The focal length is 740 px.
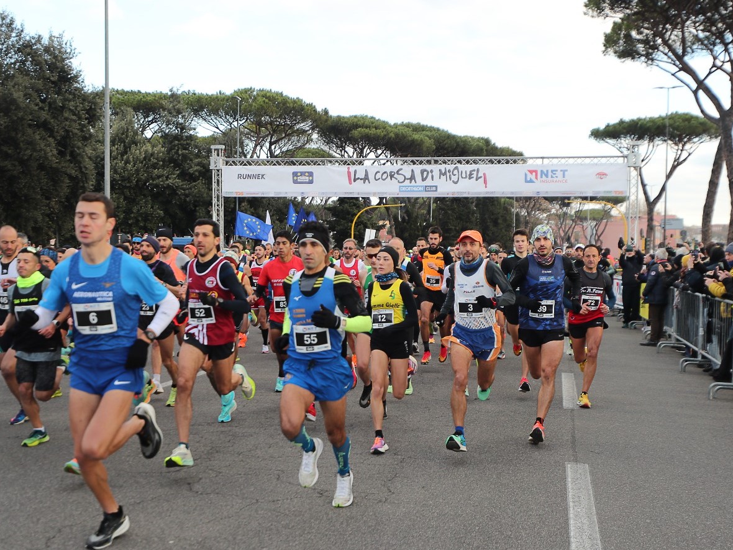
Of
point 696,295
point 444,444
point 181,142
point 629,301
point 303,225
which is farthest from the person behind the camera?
point 181,142

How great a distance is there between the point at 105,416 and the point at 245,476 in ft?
5.44

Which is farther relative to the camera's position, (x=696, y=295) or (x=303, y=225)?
(x=696, y=295)

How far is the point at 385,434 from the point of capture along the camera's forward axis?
708cm

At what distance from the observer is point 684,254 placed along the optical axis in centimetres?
1515

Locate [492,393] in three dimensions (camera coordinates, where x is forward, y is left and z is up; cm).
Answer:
(927, -160, -151)

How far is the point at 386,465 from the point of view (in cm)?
599

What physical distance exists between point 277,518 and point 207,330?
2.25m

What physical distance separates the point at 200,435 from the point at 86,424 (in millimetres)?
2735

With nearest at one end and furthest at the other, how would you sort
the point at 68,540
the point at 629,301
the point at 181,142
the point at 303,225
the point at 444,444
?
the point at 68,540
the point at 303,225
the point at 444,444
the point at 629,301
the point at 181,142

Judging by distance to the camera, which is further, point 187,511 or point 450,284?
point 450,284

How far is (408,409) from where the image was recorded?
8.30 m

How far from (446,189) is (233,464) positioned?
21.4 m

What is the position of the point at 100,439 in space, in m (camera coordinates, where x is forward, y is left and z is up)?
(4.19, 1.47, -0.91)

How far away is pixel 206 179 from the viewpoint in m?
42.0

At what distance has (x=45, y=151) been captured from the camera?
24.9 m

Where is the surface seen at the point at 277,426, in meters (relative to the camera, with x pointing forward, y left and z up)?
(7.36, 0.88, -1.50)

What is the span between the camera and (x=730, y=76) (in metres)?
23.6

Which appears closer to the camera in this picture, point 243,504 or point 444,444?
point 243,504

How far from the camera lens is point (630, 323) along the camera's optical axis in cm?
1951

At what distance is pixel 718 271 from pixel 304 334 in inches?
282

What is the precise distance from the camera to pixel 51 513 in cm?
482

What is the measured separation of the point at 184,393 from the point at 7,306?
3.21 m
